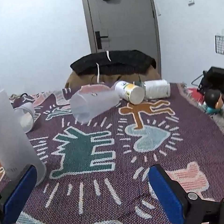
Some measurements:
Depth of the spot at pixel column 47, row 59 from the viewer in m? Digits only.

1.65

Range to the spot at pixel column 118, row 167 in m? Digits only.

0.25

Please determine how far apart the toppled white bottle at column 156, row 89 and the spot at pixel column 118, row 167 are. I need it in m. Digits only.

0.33

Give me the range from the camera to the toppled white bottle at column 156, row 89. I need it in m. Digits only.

0.49

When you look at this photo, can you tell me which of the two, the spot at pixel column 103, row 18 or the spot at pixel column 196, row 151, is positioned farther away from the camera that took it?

spot at pixel column 103, row 18

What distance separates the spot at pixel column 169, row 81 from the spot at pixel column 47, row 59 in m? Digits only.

1.54

